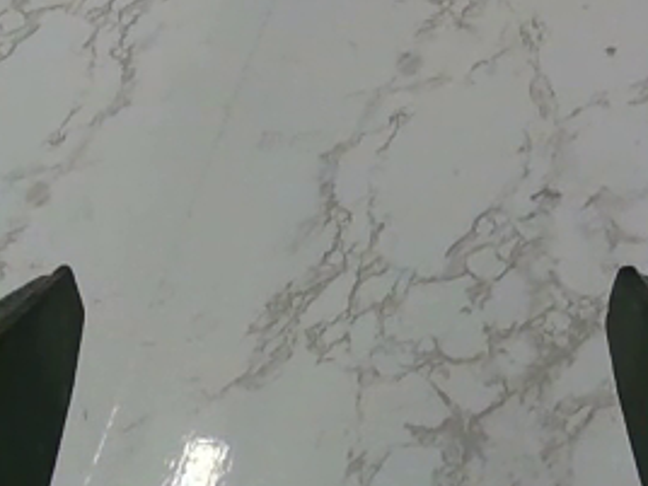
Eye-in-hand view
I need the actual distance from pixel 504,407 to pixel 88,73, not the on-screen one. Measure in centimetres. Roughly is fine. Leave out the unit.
27
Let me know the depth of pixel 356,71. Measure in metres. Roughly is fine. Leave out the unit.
0.46
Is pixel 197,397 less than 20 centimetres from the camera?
No.
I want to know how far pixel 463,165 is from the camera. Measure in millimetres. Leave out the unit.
435
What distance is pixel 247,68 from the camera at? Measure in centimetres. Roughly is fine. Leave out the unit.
47
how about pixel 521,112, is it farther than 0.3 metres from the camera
Yes.
